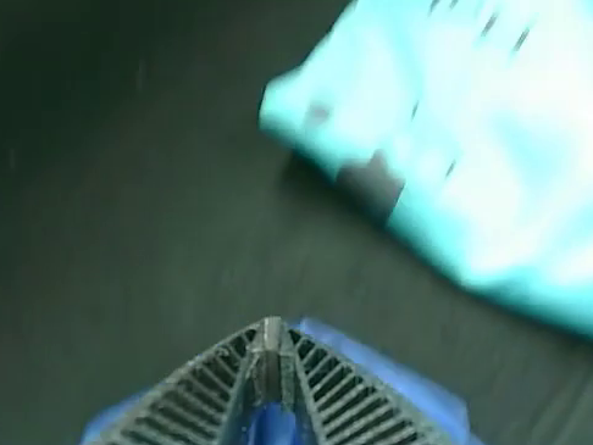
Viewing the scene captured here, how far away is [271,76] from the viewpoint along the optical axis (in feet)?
0.941

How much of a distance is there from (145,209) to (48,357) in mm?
76

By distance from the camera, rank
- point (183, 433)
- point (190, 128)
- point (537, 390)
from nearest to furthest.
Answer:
point (183, 433), point (537, 390), point (190, 128)

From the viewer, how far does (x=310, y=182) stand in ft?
0.815

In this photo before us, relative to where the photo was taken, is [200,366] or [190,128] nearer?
[200,366]

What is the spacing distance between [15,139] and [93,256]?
0.329 feet

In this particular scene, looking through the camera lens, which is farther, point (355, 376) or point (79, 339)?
point (79, 339)

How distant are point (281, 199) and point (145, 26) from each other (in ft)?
0.520

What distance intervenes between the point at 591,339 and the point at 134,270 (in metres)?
0.186

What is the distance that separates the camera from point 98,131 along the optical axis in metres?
0.299

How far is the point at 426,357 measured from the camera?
197 mm

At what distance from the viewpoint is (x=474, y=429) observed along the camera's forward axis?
18.1 centimetres

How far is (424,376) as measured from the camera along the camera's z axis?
0.635 ft

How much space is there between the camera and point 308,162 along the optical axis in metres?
0.253

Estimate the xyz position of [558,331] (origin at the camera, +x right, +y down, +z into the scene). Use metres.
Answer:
(0.093, 0.039, 0.189)

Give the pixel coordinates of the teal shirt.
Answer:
(531, 162)

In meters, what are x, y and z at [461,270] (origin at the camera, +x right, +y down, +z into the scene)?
(0.062, 0.018, 0.202)

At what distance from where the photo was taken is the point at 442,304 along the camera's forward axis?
0.205 metres
